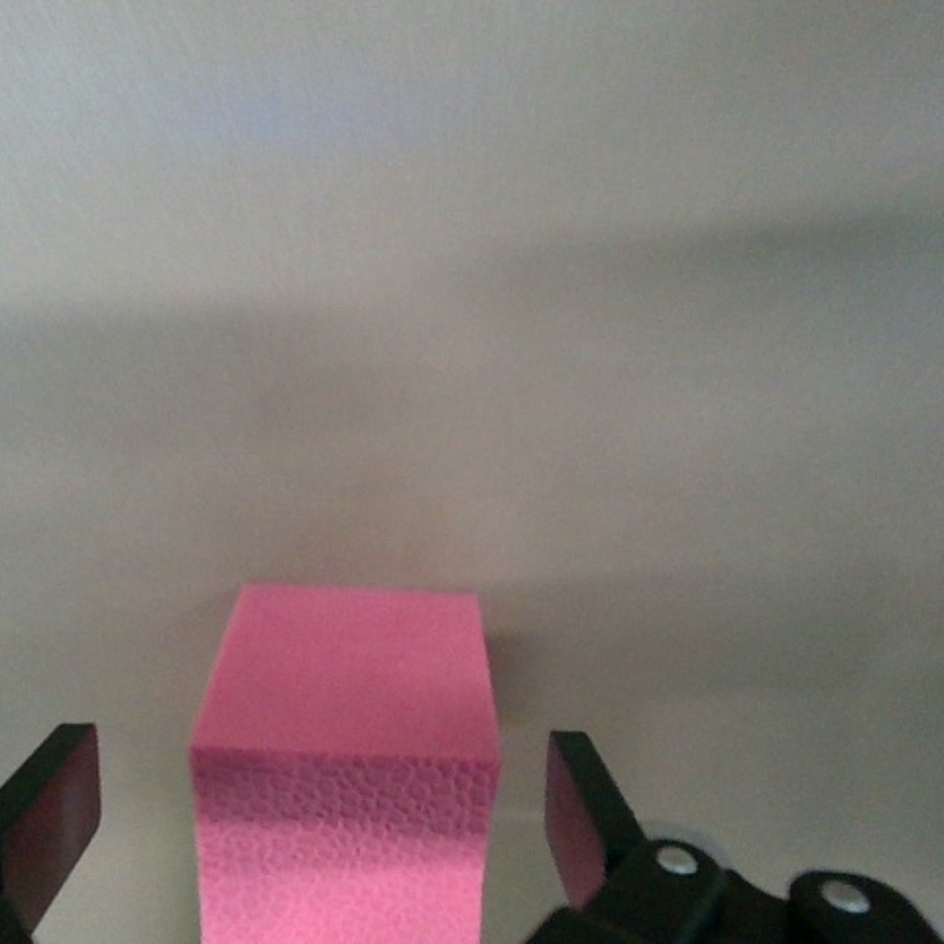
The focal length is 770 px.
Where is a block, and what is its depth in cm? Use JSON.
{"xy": [347, 752], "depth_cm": 13.1}
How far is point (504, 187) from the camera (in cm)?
15.2
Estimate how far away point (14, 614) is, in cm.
19.4
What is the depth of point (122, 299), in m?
0.16
